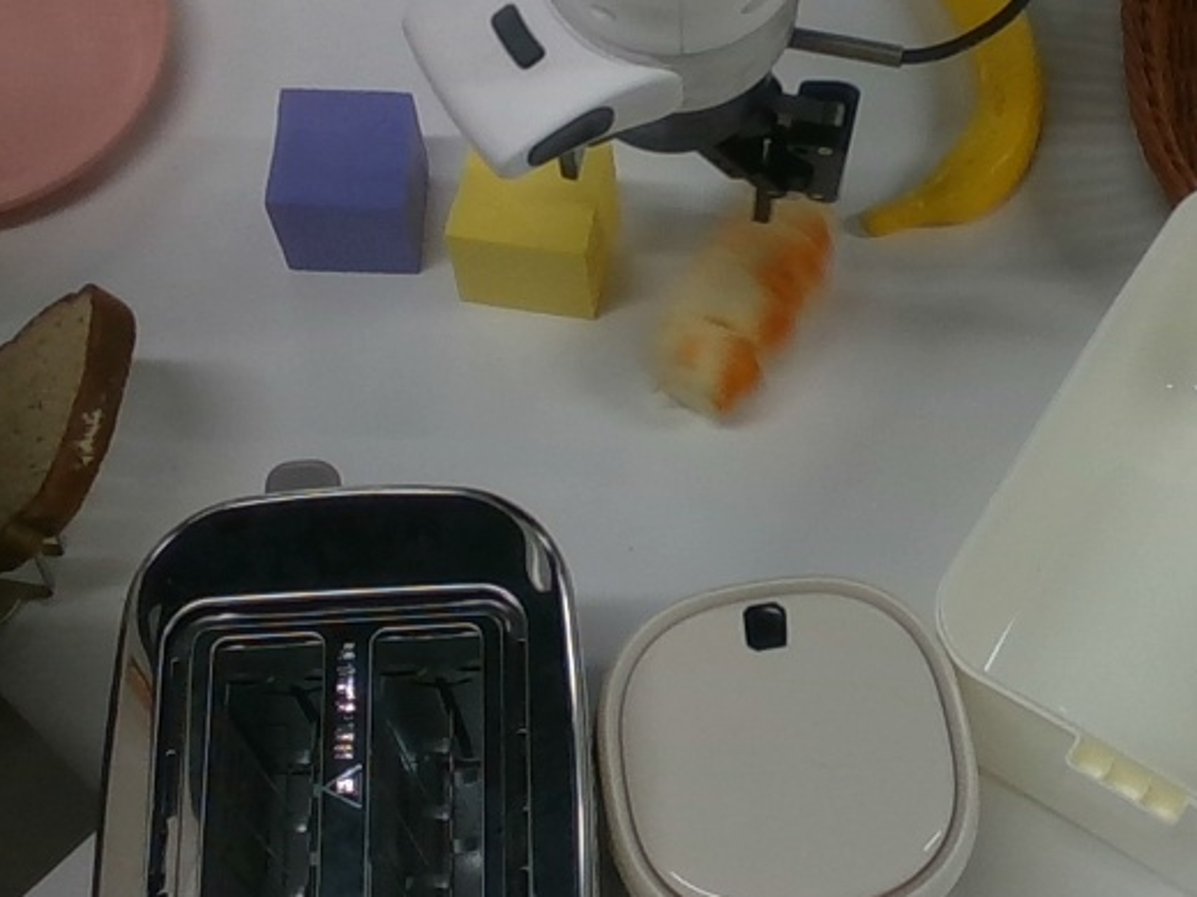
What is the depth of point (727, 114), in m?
0.716
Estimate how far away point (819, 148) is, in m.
0.766
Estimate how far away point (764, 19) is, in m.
0.643
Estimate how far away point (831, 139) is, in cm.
76.2
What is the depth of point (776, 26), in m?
0.655
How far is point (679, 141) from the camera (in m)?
0.726
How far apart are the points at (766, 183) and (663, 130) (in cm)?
10.1
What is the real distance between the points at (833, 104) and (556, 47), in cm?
14.6
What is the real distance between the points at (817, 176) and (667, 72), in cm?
15.2
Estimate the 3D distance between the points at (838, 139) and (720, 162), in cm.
5.1
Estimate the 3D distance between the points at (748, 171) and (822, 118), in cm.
4.3
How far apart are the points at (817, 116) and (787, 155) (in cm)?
5.3
